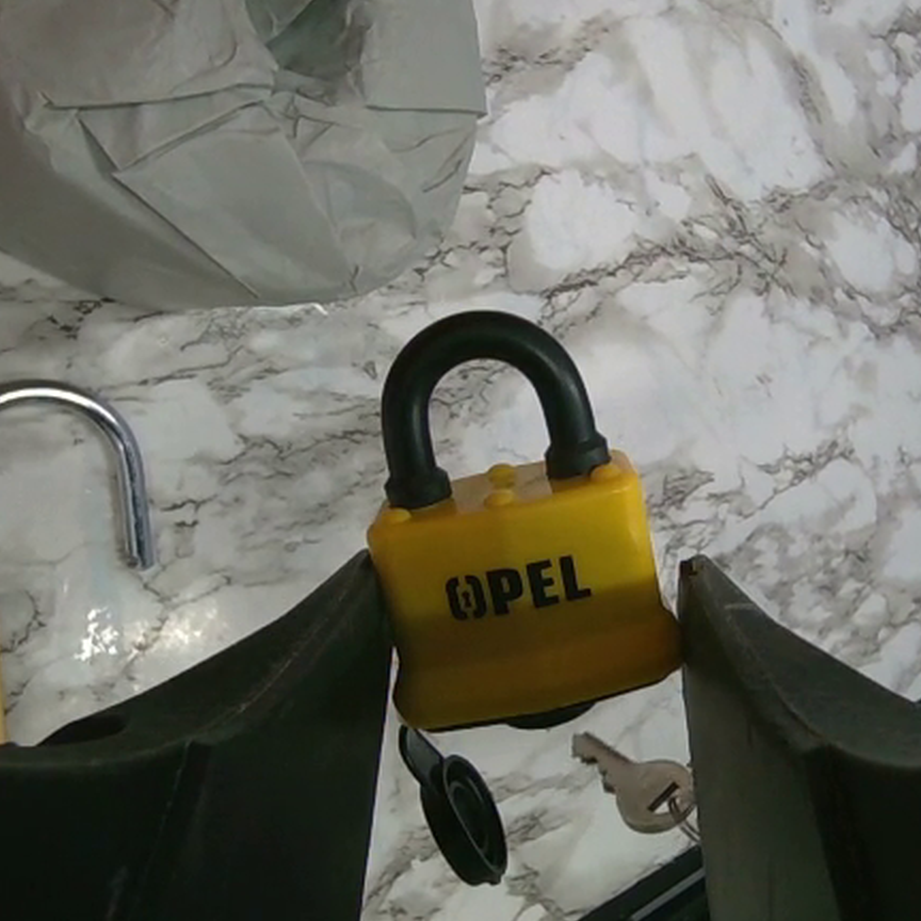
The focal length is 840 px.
Towing the padlock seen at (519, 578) and the key seen at (651, 792) away from the lens together, is the key seen at (651, 792) the trailing one?
Answer:
no
Would rotating the camera to the right push the key seen at (651, 792) further from the centre of view?
Answer:
no
If the robot was trying to centre the key seen at (651, 792), did its aim overshoot to the left?
Answer:
yes
